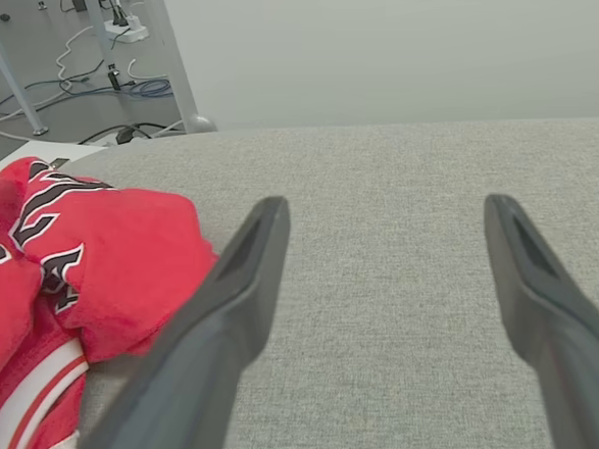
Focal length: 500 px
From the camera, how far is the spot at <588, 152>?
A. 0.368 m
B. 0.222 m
A. 0.368 m
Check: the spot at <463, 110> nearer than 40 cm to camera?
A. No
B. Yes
A. No
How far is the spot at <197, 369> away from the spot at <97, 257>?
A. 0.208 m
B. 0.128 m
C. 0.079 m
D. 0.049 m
A. 0.208 m
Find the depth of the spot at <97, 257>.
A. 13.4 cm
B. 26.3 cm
B. 26.3 cm
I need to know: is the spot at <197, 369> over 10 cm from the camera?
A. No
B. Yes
A. No
